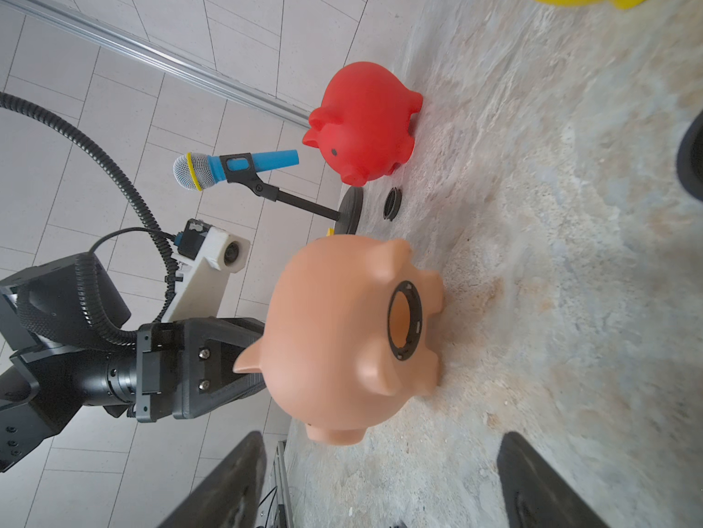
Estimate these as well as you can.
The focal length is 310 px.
Question: On the wrist camera, does the arm need to shift up or down to be pointed dead at the red piggy bank at pixel [360, 121]?
Answer: Up.

Question: Measured only along the gripper's pointing direction, how far away from the fingertips is the red piggy bank at pixel [360, 121]?
Answer: About 28.8cm.

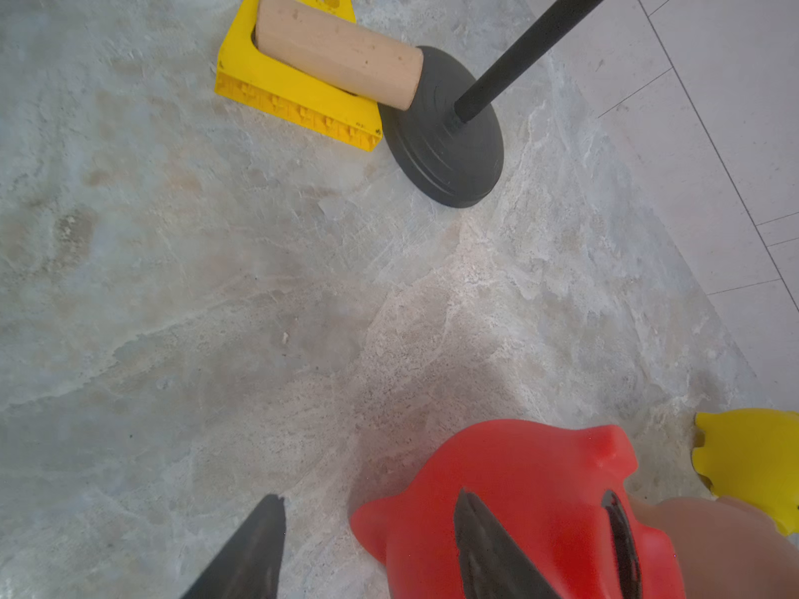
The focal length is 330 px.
Question: On the wrist camera, does the arm need to shift up or down to be pointed dead at the wooden roller at pixel [365, 63]?
Answer: Up.

Question: Measured only along the gripper's pointing direction, how far away from the fingertips is the wooden roller at pixel [365, 63]?
Answer: About 16.1cm.

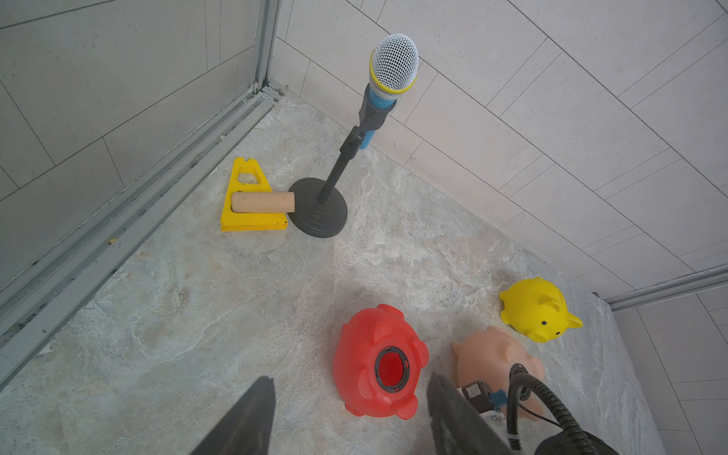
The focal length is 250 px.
Question: Measured only along the gripper's pointing direction, how far away from the fingertips is the peach piggy bank at pixel [489, 351]?
Answer: About 19.5cm.

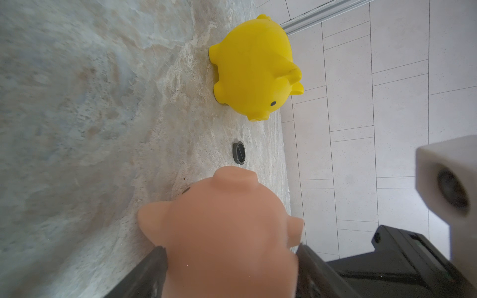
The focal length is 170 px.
Question: Measured only along the gripper's pointing direction, how far away from the fingertips is the yellow piggy bank at pixel [259, 72]?
Answer: About 15.5cm.

